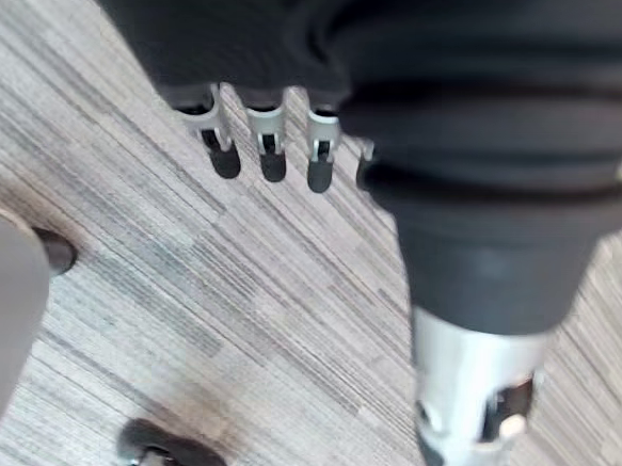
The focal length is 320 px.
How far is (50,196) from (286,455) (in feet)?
1.927

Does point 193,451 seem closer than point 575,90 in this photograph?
No

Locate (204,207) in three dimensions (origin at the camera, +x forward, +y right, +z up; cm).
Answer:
(54.8, -18.1, 4.3)

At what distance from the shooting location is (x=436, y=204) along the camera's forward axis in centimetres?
6.5

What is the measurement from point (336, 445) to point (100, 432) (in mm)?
415

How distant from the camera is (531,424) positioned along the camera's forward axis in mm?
829

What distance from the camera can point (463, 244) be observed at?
0.065 m

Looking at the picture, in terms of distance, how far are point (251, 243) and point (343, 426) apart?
408 millimetres

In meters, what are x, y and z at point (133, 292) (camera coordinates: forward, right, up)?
(0.512, -0.281, -0.095)

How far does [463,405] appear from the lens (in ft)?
0.256

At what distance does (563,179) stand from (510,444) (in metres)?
0.065

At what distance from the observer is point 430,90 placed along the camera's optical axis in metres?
0.058

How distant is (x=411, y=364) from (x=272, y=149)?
0.659m

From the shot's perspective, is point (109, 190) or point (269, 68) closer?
point (269, 68)

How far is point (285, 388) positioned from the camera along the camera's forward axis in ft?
1.954

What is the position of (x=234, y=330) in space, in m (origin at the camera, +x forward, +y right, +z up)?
(0.564, -0.135, -0.171)

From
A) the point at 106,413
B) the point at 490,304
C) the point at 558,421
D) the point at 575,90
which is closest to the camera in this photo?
the point at 575,90

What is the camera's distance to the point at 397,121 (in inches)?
2.44

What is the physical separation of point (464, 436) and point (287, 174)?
551 millimetres

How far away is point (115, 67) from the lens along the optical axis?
0.500 meters

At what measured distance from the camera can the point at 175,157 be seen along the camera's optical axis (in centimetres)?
53.2

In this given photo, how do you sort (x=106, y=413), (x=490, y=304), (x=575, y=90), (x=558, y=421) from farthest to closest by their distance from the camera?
(x=558, y=421) > (x=106, y=413) > (x=490, y=304) > (x=575, y=90)

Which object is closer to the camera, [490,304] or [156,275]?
[490,304]
